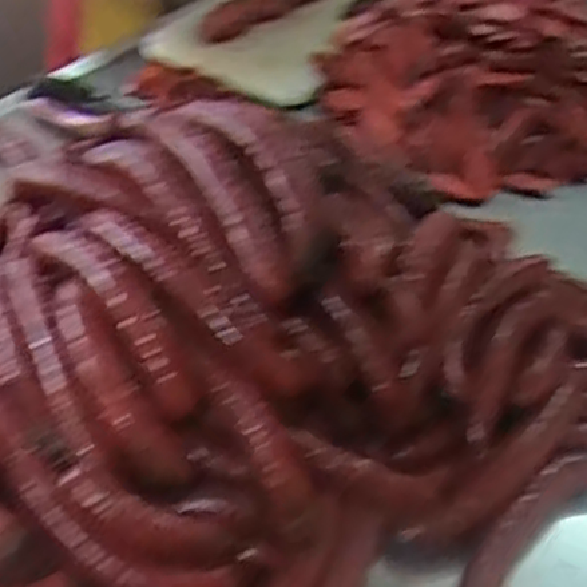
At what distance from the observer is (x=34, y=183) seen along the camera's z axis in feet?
2.95

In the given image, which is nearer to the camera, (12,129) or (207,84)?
(12,129)

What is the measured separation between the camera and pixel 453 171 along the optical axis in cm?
125.4

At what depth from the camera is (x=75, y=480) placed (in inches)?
26.15

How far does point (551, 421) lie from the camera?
0.85 meters

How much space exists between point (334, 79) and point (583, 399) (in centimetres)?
64.4

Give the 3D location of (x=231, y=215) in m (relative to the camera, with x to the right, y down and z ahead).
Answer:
(-0.053, -0.067, 0.763)

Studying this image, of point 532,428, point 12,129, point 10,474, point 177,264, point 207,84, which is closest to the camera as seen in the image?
point 10,474

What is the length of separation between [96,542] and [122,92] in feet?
2.50

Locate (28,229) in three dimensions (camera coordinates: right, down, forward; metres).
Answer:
(-0.278, -0.067, 0.922)

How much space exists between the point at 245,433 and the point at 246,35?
0.91 metres

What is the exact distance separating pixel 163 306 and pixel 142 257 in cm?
6.8

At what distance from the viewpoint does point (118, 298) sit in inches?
28.68

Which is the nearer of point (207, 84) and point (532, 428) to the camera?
point (532, 428)

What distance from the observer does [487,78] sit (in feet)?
4.06

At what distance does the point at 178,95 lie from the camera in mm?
1298

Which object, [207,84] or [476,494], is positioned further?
[207,84]

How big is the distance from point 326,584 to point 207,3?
101.7cm

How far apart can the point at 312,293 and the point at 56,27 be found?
933 millimetres

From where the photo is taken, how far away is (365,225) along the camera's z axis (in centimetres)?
83.4

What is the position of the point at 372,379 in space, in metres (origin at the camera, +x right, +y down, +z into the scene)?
(0.069, 0.075, 0.778)

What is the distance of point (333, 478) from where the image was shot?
2.349ft

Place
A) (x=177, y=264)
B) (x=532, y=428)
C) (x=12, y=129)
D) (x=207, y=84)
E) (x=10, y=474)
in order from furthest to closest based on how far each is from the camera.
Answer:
(x=207, y=84), (x=12, y=129), (x=532, y=428), (x=177, y=264), (x=10, y=474)
